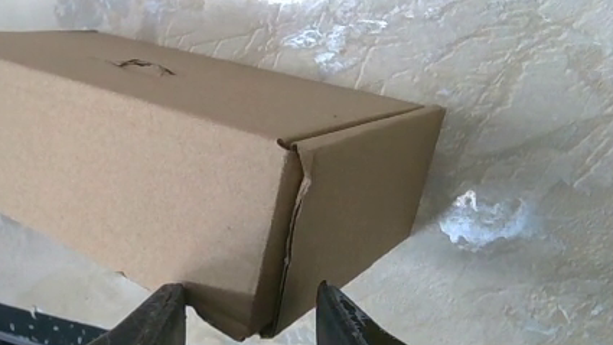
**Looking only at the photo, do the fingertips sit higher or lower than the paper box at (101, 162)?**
lower

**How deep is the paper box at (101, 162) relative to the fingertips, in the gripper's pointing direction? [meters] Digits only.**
0.035

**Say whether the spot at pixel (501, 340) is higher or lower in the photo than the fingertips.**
lower

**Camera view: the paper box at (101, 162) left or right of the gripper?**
left

